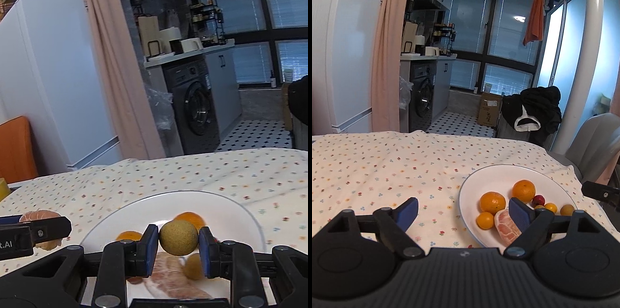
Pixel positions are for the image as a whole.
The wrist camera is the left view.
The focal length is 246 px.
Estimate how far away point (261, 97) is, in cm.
251.3
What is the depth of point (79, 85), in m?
1.03
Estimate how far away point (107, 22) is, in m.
1.05
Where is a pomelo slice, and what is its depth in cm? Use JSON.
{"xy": [173, 279], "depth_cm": 22.1}
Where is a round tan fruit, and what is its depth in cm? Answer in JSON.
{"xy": [178, 238], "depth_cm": 13.5}
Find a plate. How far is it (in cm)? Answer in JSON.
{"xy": [226, 215], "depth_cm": 27.4}
